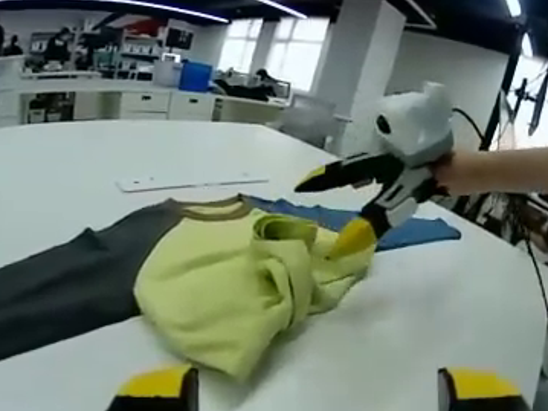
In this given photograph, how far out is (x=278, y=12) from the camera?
5784mm

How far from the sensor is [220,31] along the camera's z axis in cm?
674.6

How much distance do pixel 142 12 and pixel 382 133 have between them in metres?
7.329

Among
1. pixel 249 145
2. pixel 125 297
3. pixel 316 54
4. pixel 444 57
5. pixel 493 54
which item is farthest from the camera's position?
pixel 316 54

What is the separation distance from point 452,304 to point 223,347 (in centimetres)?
29.7

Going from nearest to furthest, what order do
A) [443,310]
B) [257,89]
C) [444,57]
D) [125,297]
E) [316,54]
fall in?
[125,297], [443,310], [257,89], [444,57], [316,54]

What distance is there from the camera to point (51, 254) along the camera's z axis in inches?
11.00

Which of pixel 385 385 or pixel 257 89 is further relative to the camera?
pixel 257 89

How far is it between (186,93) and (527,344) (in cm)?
254.9

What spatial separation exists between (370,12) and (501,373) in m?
4.726

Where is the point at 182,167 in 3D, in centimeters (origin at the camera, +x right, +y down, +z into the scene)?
(-18.2, -7.7, 61.8)

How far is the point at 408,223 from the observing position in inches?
23.29

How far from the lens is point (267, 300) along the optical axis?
0.885 ft

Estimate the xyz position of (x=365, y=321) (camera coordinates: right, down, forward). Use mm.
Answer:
(90, 115, 296)

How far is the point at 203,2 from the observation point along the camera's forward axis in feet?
18.602

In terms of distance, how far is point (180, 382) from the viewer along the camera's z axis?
0.093m

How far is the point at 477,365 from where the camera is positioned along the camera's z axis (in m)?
0.247

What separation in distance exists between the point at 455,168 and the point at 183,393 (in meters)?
0.322

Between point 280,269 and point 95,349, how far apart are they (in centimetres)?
16.5

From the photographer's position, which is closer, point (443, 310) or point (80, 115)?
point (443, 310)

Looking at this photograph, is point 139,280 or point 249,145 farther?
point 249,145

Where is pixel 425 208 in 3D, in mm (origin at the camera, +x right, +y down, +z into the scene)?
(375, 3, 741)

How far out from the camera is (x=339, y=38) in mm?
4214
